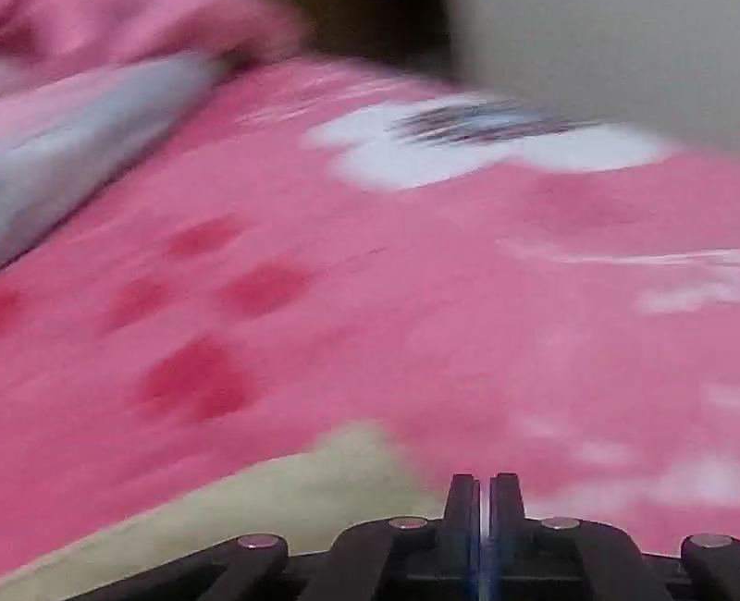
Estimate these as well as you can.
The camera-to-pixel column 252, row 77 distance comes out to 31.0 inches.
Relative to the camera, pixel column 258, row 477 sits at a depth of 8.1 inches.
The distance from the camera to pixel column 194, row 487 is 9.0 inches.
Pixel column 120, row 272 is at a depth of 16.1 inches.
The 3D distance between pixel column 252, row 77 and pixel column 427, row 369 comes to 25.1 inches.
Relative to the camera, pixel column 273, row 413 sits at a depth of 9.9 inches.
